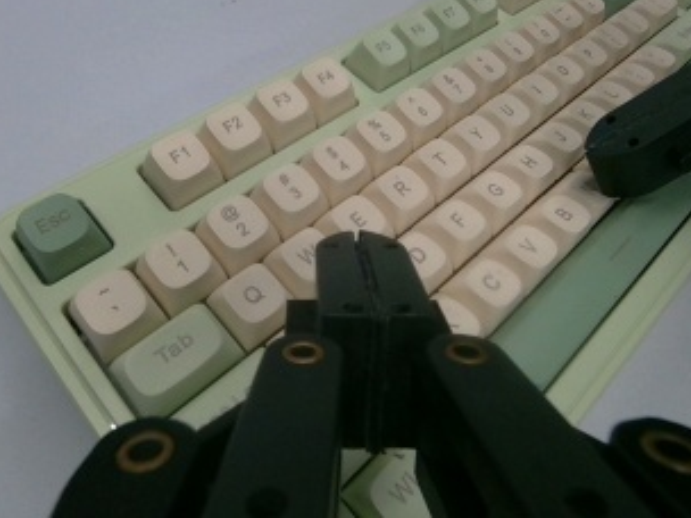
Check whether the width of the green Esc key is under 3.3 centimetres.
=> yes
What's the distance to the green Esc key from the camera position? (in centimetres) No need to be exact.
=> Roughly 12 centimetres from the viewpoint.
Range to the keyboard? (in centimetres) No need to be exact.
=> About 16 centimetres from the camera.
